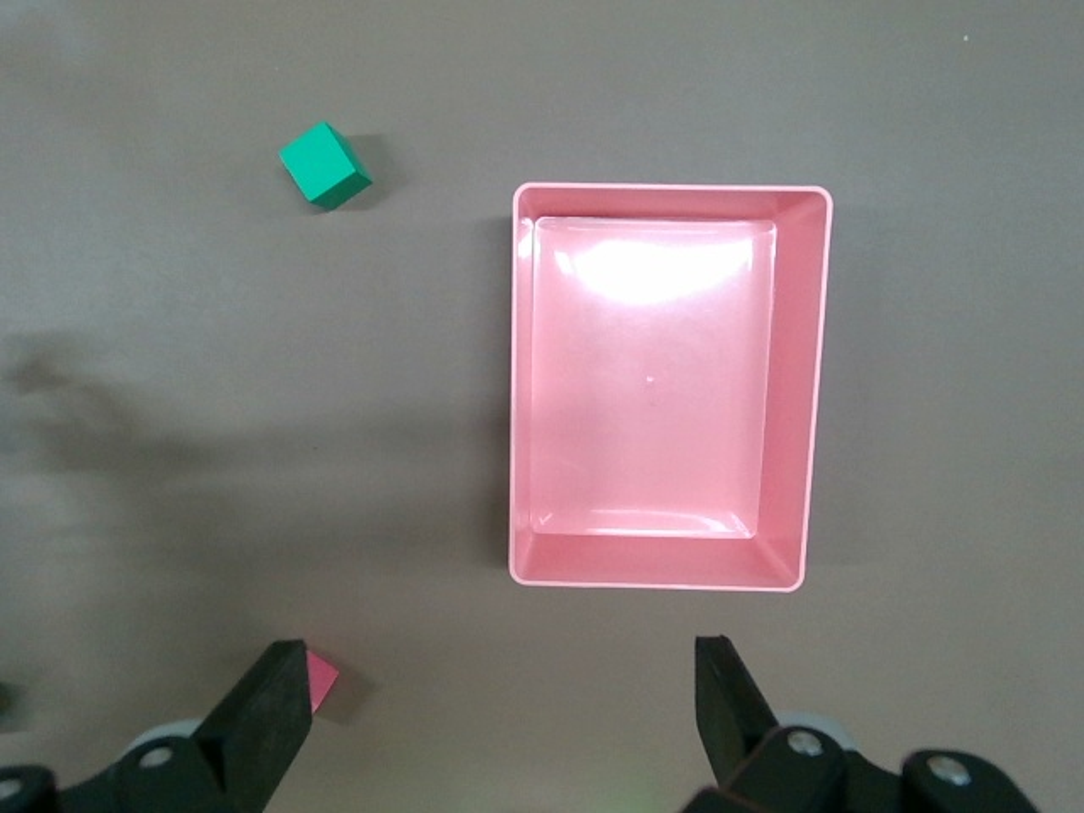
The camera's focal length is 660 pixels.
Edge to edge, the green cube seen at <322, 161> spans 5.5 cm.
